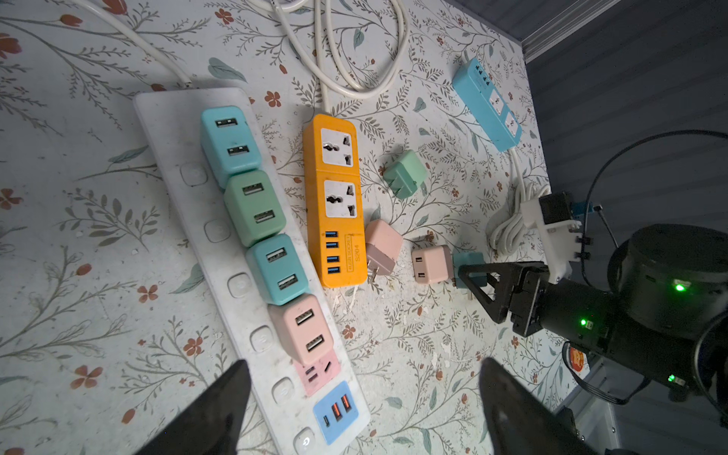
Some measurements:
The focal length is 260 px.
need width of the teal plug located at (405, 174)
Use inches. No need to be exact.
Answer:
approximately 2 inches
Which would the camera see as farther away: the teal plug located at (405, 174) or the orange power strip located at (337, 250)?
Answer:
the teal plug
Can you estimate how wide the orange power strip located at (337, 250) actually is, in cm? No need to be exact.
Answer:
approximately 5 centimeters
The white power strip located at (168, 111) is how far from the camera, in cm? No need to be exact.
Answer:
approximately 18 centimeters
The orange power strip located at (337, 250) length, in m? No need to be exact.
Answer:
approximately 0.16 meters
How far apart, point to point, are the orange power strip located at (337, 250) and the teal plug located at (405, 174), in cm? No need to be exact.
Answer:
approximately 13 centimeters
